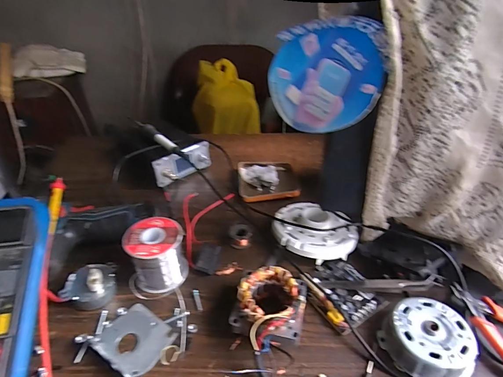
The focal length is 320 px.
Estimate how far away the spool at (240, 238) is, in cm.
45.5
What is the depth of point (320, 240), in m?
0.435
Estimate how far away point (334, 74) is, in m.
0.273
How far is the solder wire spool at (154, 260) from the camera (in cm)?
39.5
